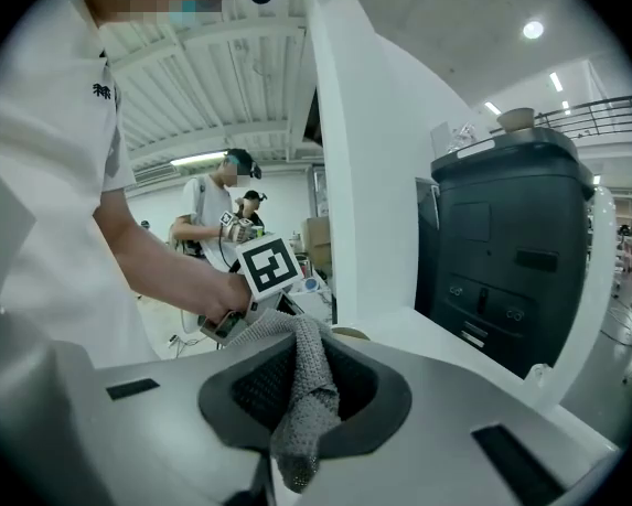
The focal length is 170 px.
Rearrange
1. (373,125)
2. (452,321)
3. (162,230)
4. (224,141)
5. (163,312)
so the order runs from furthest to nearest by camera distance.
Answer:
(162,230), (224,141), (163,312), (452,321), (373,125)

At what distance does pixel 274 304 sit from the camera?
7.39 inches

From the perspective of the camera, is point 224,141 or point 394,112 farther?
point 224,141

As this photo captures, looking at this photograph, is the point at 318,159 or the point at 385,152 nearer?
the point at 385,152

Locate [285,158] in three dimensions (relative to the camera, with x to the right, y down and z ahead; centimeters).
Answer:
(-65.1, -203.2, 324.6)

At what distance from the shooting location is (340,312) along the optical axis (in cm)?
69.2

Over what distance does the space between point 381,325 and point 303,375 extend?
1.624ft

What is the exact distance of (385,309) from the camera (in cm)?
53.4

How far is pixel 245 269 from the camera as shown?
0.182 m

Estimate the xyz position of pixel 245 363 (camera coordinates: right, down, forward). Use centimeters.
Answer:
(-3.0, 4.7, 6.0)

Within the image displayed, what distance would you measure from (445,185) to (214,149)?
11.263 ft

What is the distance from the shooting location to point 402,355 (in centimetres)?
6.6

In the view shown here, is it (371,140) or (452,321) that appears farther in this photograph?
(452,321)

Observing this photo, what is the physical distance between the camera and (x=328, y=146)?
0.609m

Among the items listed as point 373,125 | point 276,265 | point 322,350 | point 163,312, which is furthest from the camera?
point 163,312

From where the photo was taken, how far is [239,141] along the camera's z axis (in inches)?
101.04

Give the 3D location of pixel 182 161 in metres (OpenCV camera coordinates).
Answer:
(-2.515, -1.742, 2.392)

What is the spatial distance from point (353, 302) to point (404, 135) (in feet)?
1.957

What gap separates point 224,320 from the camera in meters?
0.186

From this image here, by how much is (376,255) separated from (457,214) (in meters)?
0.351

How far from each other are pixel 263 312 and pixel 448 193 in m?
0.719

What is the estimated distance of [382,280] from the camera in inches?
20.26

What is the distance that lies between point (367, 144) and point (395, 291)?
0.480m
